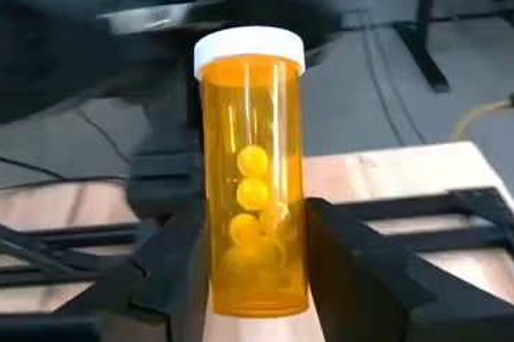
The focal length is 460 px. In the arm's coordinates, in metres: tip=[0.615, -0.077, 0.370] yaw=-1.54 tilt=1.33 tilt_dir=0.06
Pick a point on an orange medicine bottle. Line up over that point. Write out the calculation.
Orange medicine bottle: pixel (251, 187)
Going straight down, the gripper lands at: (263, 216)
Gap right in the image ≈ -0.003 m
Gap up in the image ≈ -0.004 m
Image right, in the arm's axes = (cos(yaw), sin(yaw)) = (cos(-1.54), sin(-1.54)) = (0.031, -1.000)
Image up, in the arm's axes = (-sin(yaw), cos(yaw)) = (1.000, 0.031)
Move = gap right × image right + gap up × image up = -0.003 × (0.031, -1.000) + (-0.004) × (1.000, 0.031) = (-0.004, 0.003) m
Target = tip + move = (0.615, -0.077) + (-0.004, 0.003) = (0.611, -0.074) m
Distance to move = √((-0.004)² + 0.003²) = 0.005 m
Lined up already (within 0.02 m)? 0.005 < 0.02, so yes
